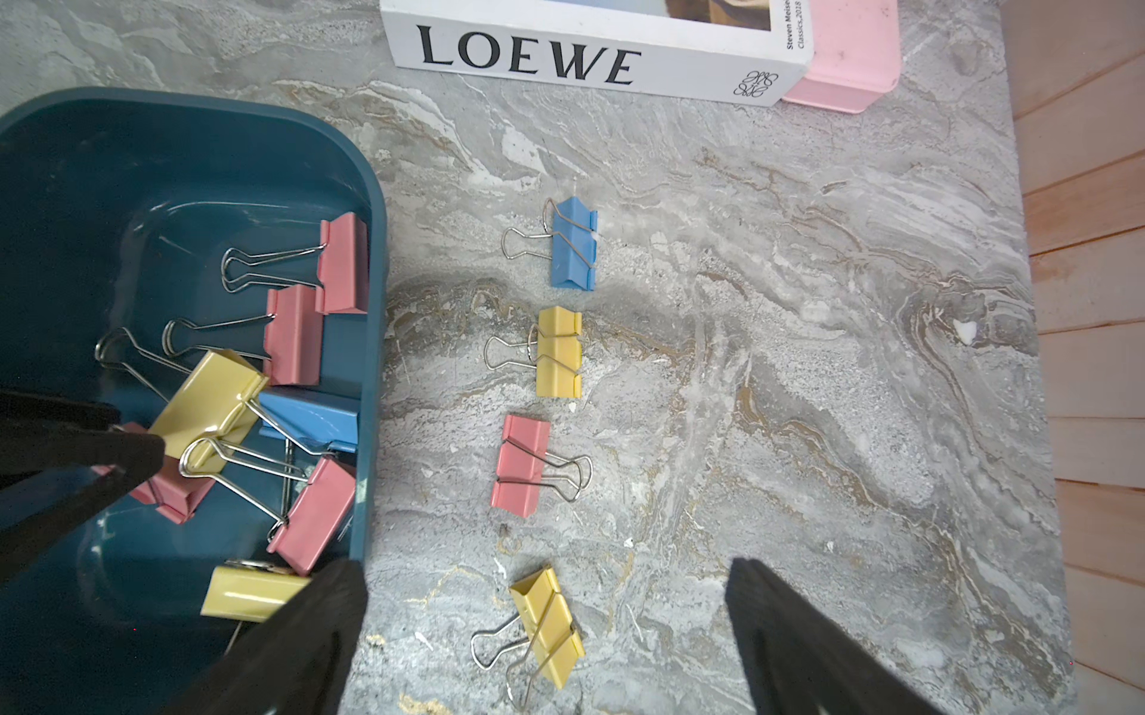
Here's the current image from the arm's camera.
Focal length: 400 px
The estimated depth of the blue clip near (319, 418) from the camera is 21.5 centimeters.
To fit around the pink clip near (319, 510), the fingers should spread 2.6 centimeters.
